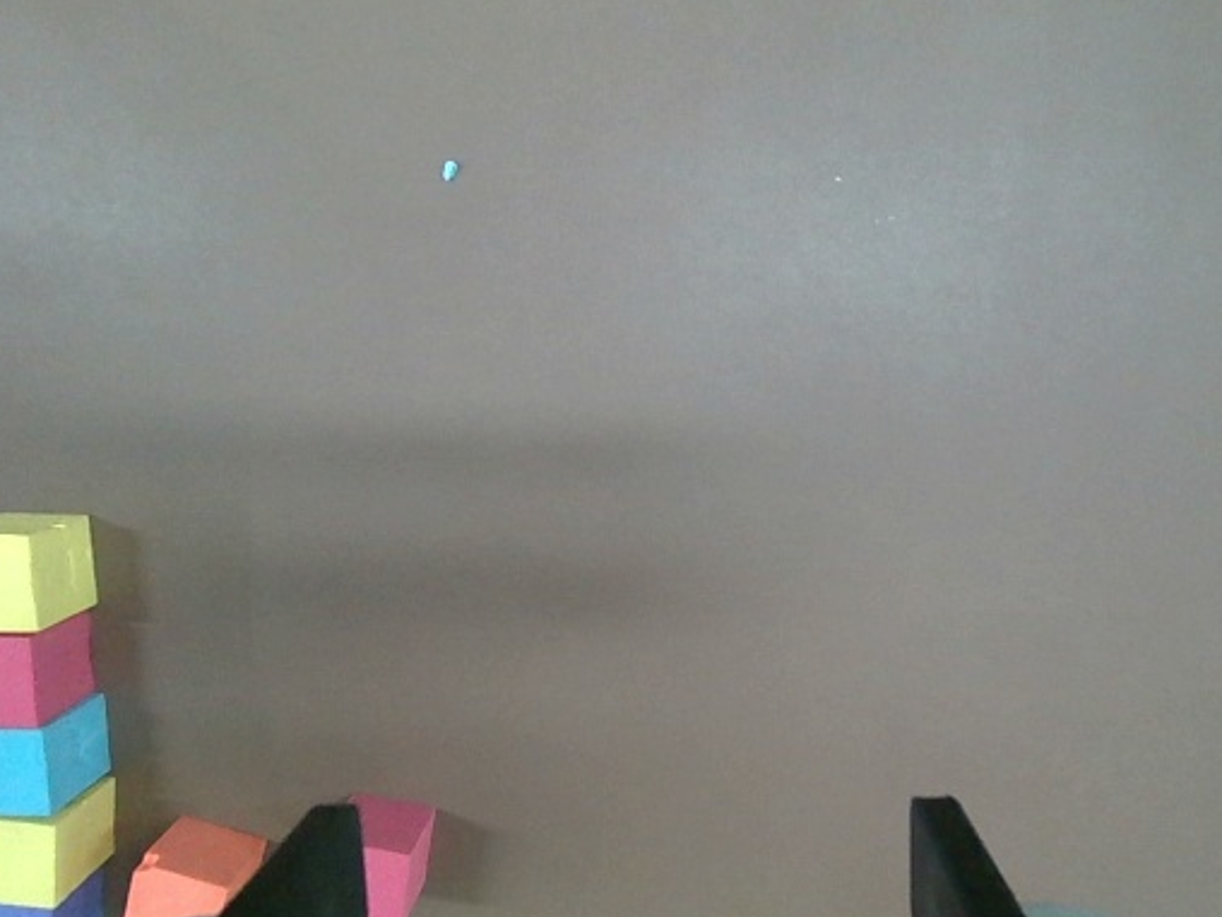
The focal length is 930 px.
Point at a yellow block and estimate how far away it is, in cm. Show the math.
Location: (13, 571)
Opposite edges: (15, 513), (15, 631)
Size in pixels = 631 - 513 = 118 px
Physical size: about 7.7 cm
Depth = focal length * physical size / size in pixels = 930 * 7.7 / 118 = 60.7 cm
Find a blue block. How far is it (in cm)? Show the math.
Location: (13, 771)
Opposite edges: (25, 729), (46, 813)
Size in pixels = sqrt((46 - 25)^2 + (813 - 729)^2) = 87 px
Physical size: about 5.7 cm
Depth = focal length * physical size / size in pixels = 930 * 5.7 / 87 = 60.9 cm
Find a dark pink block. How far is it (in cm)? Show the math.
Location: (3, 679)
Opposite edges: (11, 635), (25, 726)
Size in pixels = sqrt((25 - 11)^2 + (726 - 635)^2) = 92 px
Physical size: about 5.9 cm
Depth = focal length * physical size / size in pixels = 930 * 5.9 / 92 = 59.6 cm
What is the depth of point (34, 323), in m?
0.600
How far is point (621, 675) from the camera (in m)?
0.639
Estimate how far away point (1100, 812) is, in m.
0.651
